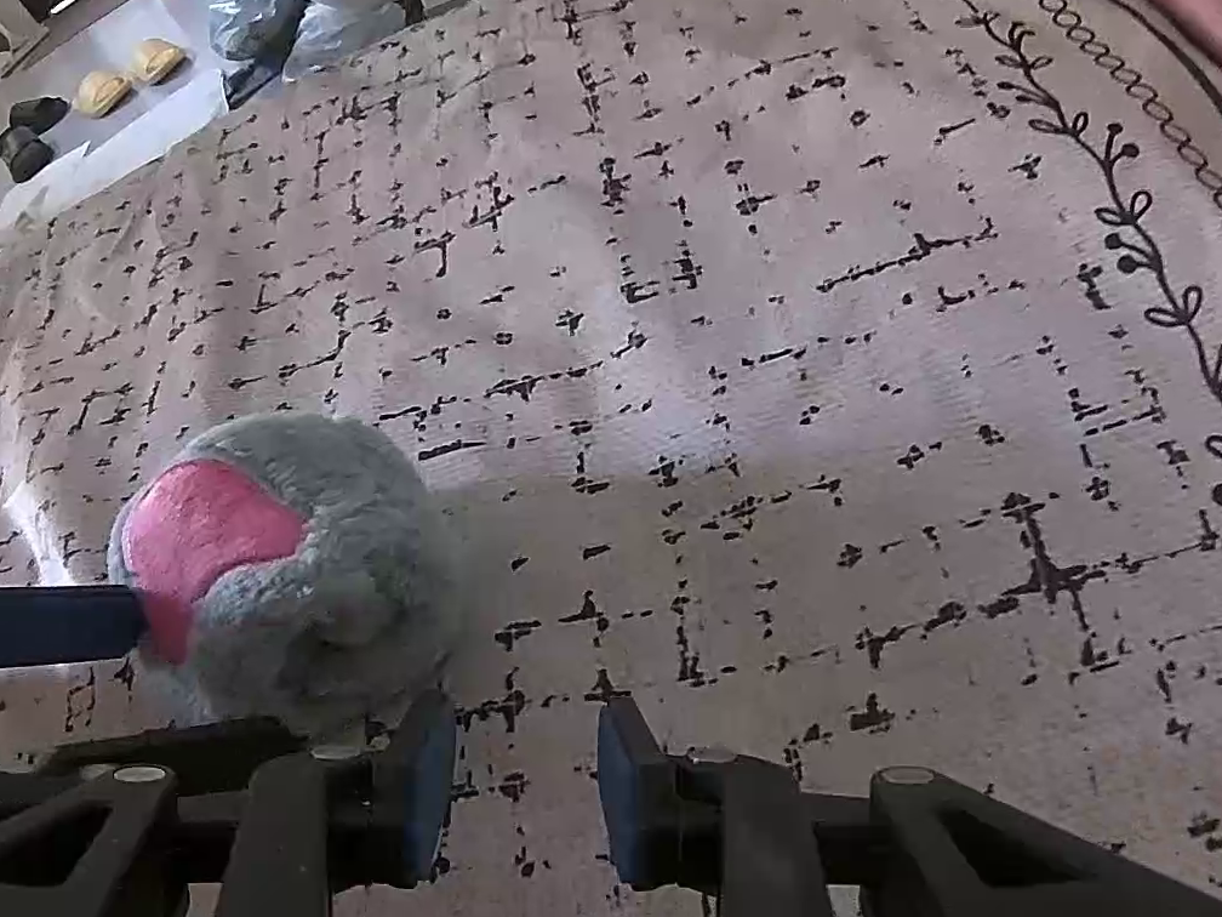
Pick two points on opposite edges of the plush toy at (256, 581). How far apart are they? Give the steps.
True span ≈ 7.6 cm
Opposite edges: (143, 607), (452, 539)
Span in the image = sqrt((452 - 143)^2 + (607 - 539)^2) = 316 px
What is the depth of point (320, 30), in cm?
131.9
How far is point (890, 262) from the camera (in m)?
0.232
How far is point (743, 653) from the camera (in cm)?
20.5
